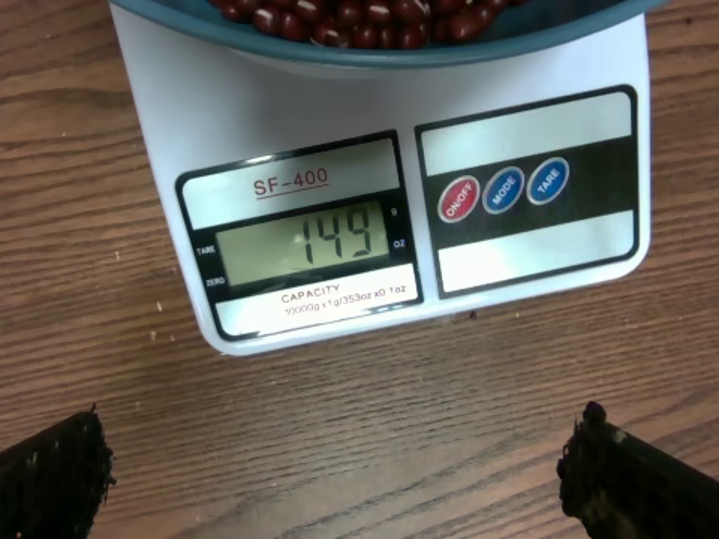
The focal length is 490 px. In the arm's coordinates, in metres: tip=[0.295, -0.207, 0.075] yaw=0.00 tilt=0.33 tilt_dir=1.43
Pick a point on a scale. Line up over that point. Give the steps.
Scale: at (387, 199)
Spot straight below the gripper: (334, 343)
Offset right in the image ≈ 0.016 m
Offset up in the image ≈ 0.048 m
Image right, in the arm's axes = (cos(yaw), sin(yaw)) = (cos(0.00), sin(0.00)) = (1.000, 0.000)
Image up, in the arm's axes = (-sin(yaw), cos(yaw)) = (0.000, 1.000)
Move = offset right × image right + offset up × image up = 0.016 × (1.000, 0.000) + 0.048 × (0.000, 1.000) = (0.016, 0.048) m
Goal = tip + move = (0.295, -0.207) + (0.016, 0.048) = (0.311, -0.159) m
Distance to move = √(0.016² + 0.048²) = 0.051 m
Lined up before moving (within 0.02 m)? 0.051 ≥ 0.02, so no
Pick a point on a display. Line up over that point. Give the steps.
Display: at (318, 240)
Spot straight below the gripper: (334, 343)
Offset right in the image ≈ -0.006 m
Offset up in the image ≈ 0.035 m
Image right, in the arm's axes = (cos(yaw), sin(yaw)) = (cos(0.00), sin(0.00)) = (1.000, 0.000)
Image up, in the arm's axes = (-sin(yaw), cos(yaw)) = (0.000, 1.000)
Move = offset right × image right + offset up × image up = -0.006 × (1.000, 0.000) + 0.035 × (0.000, 1.000) = (-0.006, 0.035) m
Goal = tip + move = (0.295, -0.207) + (-0.006, 0.035) = (0.289, -0.172) m
Distance to move = √((-0.006)² + 0.035²) = 0.036 m
Lined up before moving (within 0.02 m)? 0.036 ≥ 0.02, so no
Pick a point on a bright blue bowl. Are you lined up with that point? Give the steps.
Bright blue bowl: at (523, 21)
Spot straight below the gripper: (334, 343)
Offset right in the image ≈ 0.038 m
Offset up in the image ≈ 0.085 m
Image right, in the arm's axes = (cos(yaw), sin(yaw)) = (cos(0.00), sin(0.00)) = (1.000, 0.000)
Image up, in the arm's axes = (-sin(yaw), cos(yaw)) = (0.000, 1.000)
Move = offset right × image right + offset up × image up = 0.038 × (1.000, 0.000) + 0.085 × (0.000, 1.000) = (0.038, 0.085) m
Goal = tip + move = (0.295, -0.207) + (0.038, 0.085) = (0.333, -0.122) m
Distance to move = √(0.038² + 0.085²) = 0.093 m
Lined up (within 0.02 m)? 0.093 ≥ 0.02, so no
